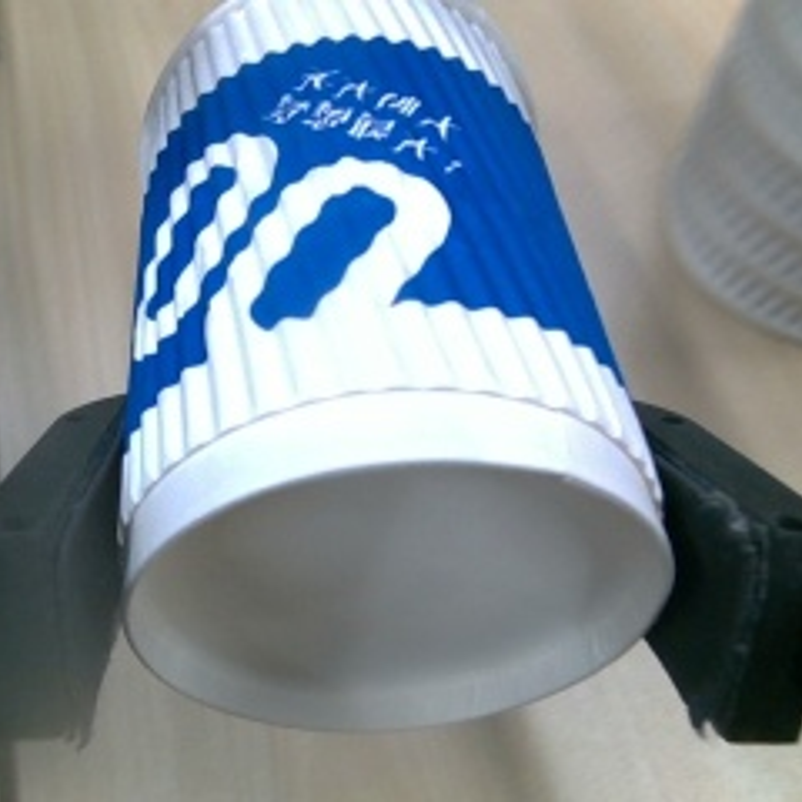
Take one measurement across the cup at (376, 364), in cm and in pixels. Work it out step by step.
True span ≈ 4.8 cm
Endpoints: (131, 364), (613, 364)
Span in the image = 613 - 131 = 482 px
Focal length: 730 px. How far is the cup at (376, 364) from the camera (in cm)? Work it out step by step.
Distance from the camera = focal length × true span / span in the image = 730 × 4.8 / 482 = 7.3 cm
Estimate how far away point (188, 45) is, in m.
0.10
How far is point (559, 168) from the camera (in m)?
0.20
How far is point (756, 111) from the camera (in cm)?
13.7
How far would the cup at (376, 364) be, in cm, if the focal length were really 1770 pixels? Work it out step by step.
Distance from the camera = focal length × true span / span in the image = 1770 × 4.8 / 482 = 17.6 cm
